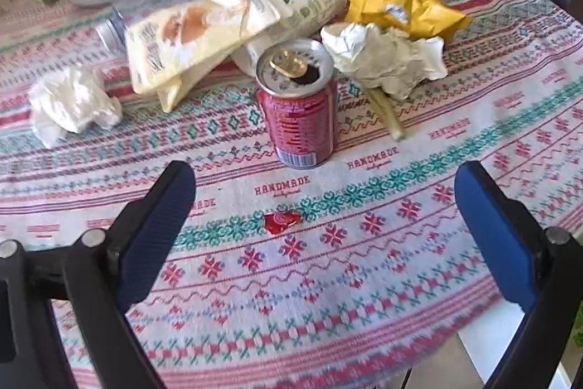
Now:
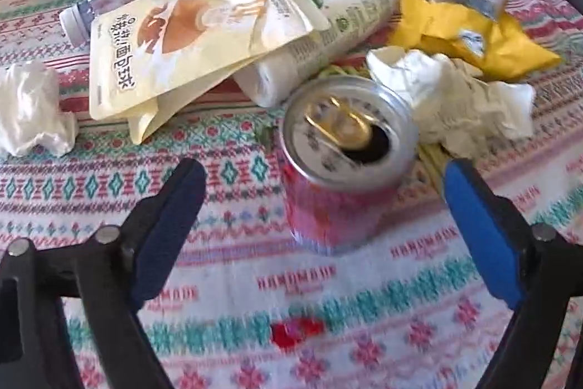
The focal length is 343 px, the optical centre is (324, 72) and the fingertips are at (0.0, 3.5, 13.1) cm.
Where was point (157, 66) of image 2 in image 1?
[179, 54]
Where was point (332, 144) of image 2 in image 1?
[285, 77]
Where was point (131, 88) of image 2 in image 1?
[162, 70]
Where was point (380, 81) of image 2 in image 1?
[329, 46]
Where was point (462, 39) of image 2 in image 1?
[390, 12]
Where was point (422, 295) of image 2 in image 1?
[372, 195]
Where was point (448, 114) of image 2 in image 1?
[379, 64]
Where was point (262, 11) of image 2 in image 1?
[247, 10]
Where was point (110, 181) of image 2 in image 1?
[149, 139]
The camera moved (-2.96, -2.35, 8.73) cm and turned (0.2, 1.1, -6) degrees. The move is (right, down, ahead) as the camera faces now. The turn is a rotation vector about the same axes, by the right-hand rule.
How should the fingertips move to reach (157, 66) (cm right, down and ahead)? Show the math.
Same point in image 1: (179, 54)
Lens distortion: too large to triangulate
Depth ≈ 17.3 cm
Right of the camera ≈ -9.2 cm
Down from the camera ≈ -0.4 cm
From the fingertips = (right, down, depth) - fingertips = (-9.2, -0.4, 17.3) - (0.0, 3.5, 13.1) = (-9.2, -3.9, 4.2) cm
If I closed now, would that point be between the fingertips? no
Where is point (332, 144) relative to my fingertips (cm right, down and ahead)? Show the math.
Same point in image 1: (285, 77)
Lens distortion: small
Corrected for the turn = (285, 77) rotated by (-0.2, -1.1, 6) degrees = (278, 74)
Disparity in y = 74 - 144 = -70 px
Pixels from centre = 74 - 72 = 2 px
Depth = (focal length × move down - pixels from centre × move ahead) / disparity = (343 × (-2.35) - 2 × 8.73) / (-70) = (-806.05 - 17.46) / (-70) = -823.51 / (-70) = 11.8 cm
Right of the camera = (x - centre x) × depth / focal length = (332 - 324) × 11.8 / 343 = 0.3 cm
Down from the camera = (y - centre y) × depth / focal length = (144 - 72) × 11.8 / 343 = 2.5 cm
From the fingertips = (right, down, depth) - fingertips = (0.3, 2.5, 11.8) - (0.0, 3.5, 13.1) = (0.3, -1.0, -1.3) cm
If I closed now, would that point be between the fingertips? maybe
